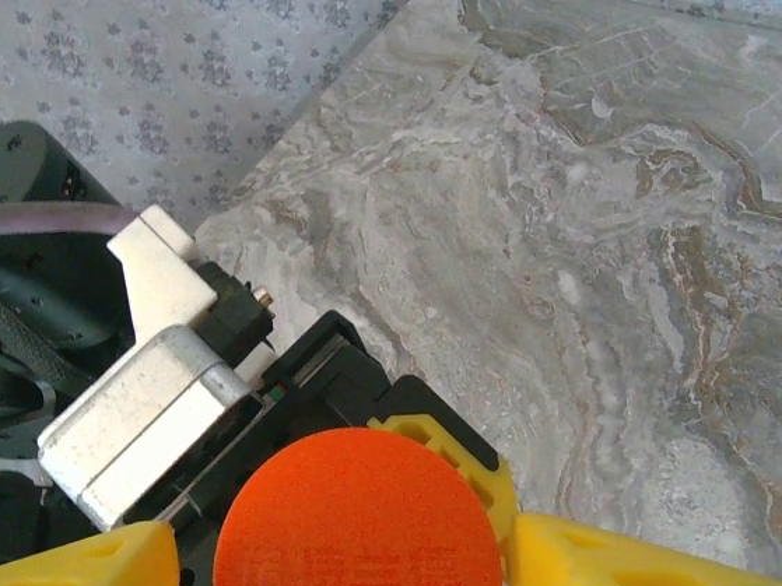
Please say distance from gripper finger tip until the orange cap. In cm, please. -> Approximately 0.3 cm
